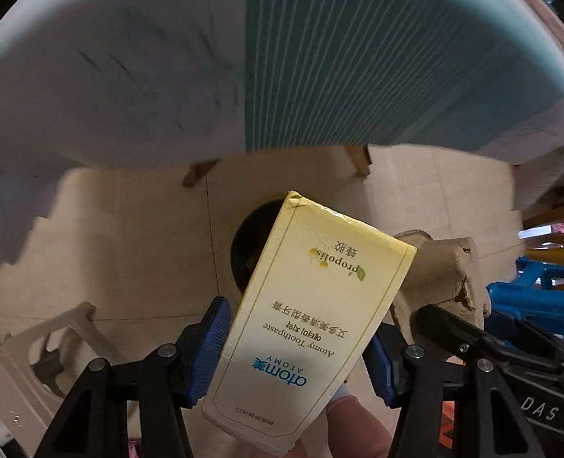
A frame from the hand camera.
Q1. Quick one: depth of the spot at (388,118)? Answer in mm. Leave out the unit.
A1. 139

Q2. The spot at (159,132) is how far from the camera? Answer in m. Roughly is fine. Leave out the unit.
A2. 0.12

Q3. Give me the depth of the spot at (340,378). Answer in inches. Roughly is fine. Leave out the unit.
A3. 3

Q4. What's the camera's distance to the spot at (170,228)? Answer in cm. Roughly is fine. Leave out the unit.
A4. 66

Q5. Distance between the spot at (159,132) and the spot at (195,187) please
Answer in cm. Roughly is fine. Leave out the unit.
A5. 59

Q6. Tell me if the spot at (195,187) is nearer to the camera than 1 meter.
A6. yep

